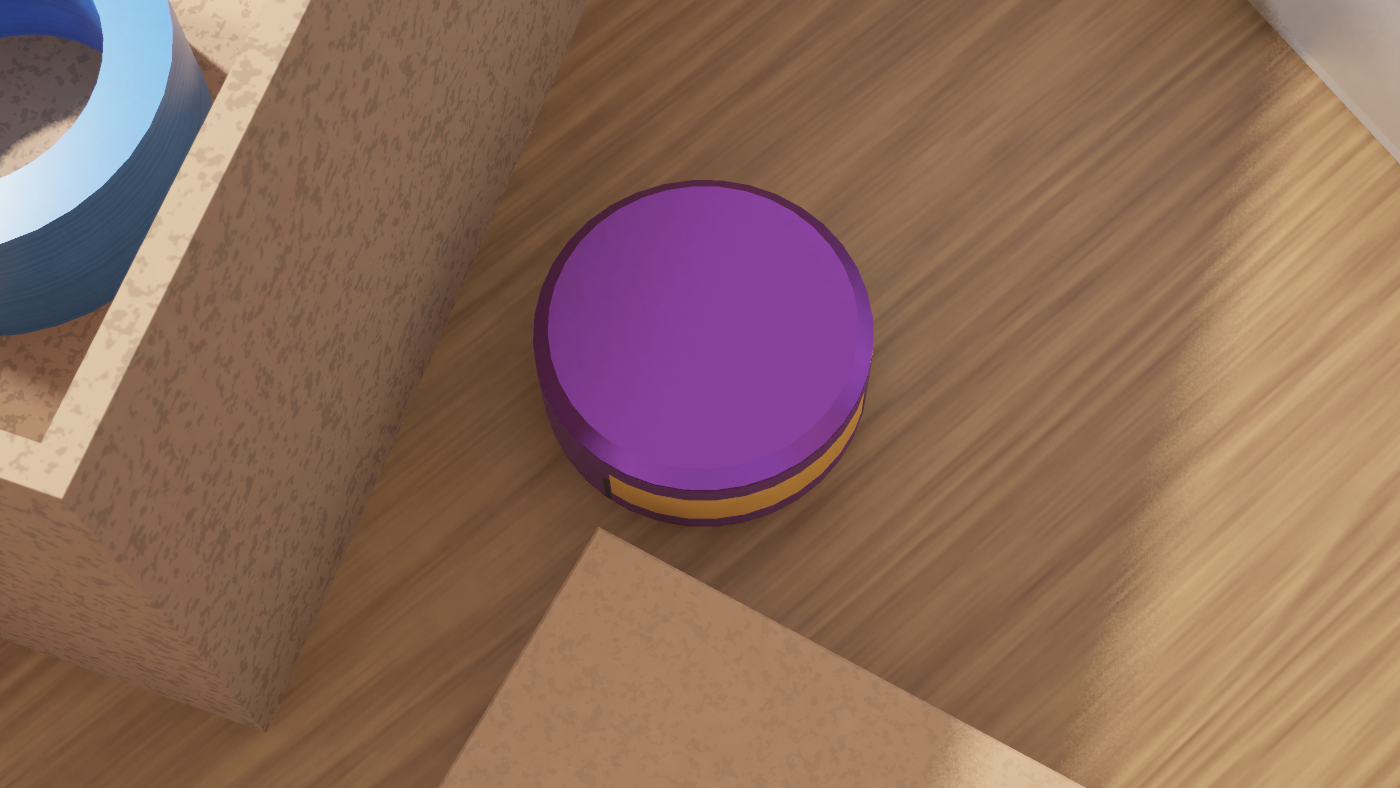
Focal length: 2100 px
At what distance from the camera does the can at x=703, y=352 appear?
The can at x=703, y=352 sits about 51.7 cm away.

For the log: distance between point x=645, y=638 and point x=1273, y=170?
Roughly 22.0 cm.

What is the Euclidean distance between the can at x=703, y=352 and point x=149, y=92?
Approximately 15.5 cm.

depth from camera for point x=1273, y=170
57.4 cm.

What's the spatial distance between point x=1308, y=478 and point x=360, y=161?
About 25.5 cm, straight-line.

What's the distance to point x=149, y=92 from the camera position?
I'd say 53.0 cm.

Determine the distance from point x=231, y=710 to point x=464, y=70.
Roughly 16.4 cm.

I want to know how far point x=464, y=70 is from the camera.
I'd say 50.6 cm.

